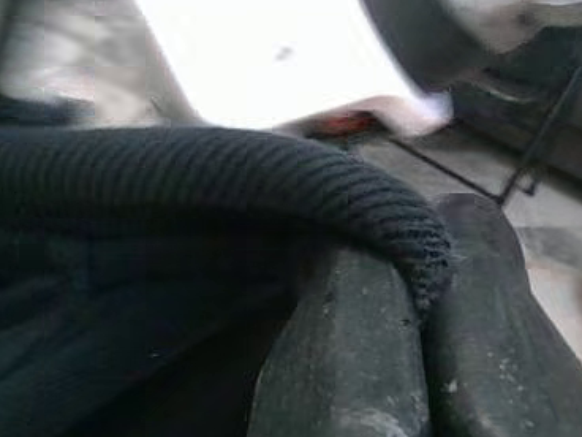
nearer item, the spot at (419,29) vs the spot at (465,363):
The spot at (465,363).
nearer item, the spot at (411,309) vs the spot at (443,67):
The spot at (411,309).
nearer item, the spot at (410,415) vs the spot at (464,49):
The spot at (410,415).
the spot at (370,341) distance from lens:
6 centimetres.
